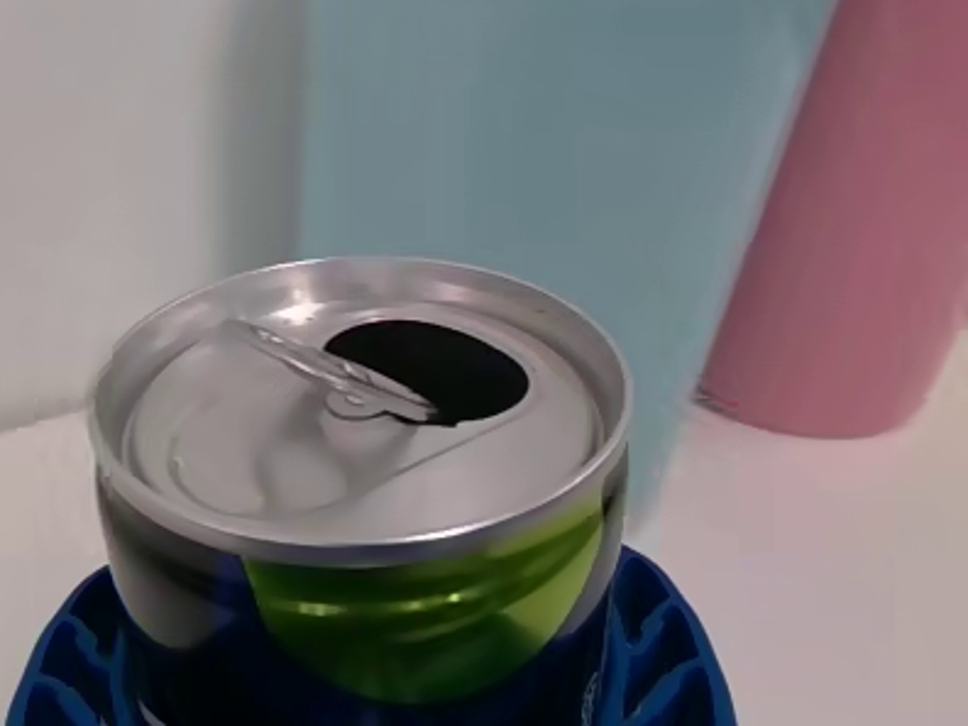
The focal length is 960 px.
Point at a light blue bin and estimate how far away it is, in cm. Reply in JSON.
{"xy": [612, 77], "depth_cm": 23.3}
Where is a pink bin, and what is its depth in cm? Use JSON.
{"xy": [861, 267], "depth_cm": 36.4}
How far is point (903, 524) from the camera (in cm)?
36.8
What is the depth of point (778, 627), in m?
0.319
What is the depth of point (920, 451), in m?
0.408
